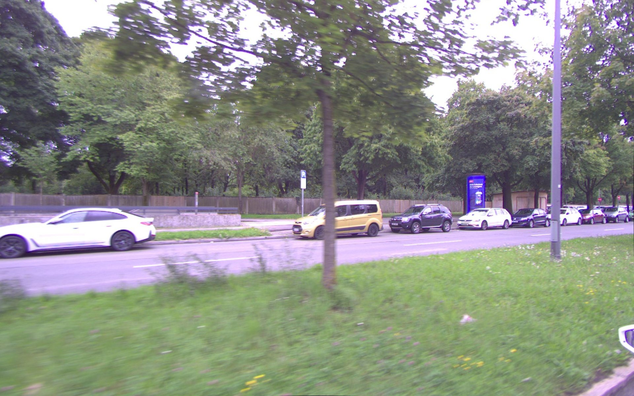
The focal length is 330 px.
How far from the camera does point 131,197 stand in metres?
29.1

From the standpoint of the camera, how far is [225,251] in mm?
9821

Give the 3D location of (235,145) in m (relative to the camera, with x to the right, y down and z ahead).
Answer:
(-6.65, -4.20, 25.70)

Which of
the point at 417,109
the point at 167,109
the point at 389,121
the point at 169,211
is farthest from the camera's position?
the point at 169,211

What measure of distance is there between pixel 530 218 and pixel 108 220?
26621 mm

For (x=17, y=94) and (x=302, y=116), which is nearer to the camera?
(x=302, y=116)

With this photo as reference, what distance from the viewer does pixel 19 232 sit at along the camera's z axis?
10.2 meters

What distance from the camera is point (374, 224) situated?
16684mm

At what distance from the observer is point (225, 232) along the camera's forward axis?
49.3 feet

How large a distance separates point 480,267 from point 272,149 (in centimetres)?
2166

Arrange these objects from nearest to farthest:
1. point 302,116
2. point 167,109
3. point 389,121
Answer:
point 167,109, point 389,121, point 302,116

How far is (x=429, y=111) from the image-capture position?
11.9 ft

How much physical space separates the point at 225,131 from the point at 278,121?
78.1ft

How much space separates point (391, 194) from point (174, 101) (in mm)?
45758

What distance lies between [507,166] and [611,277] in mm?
30480

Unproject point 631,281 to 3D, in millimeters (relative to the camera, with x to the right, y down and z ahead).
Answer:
(4816, 1200, 5014)

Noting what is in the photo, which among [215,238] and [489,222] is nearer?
[215,238]

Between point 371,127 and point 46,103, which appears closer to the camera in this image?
point 371,127

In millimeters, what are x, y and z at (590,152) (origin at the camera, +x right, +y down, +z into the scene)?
(26530, -4521, 31813)

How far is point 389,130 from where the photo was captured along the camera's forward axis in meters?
4.53

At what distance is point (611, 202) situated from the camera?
141 feet

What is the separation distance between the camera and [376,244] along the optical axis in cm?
1152

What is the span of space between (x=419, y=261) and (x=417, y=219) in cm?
1284
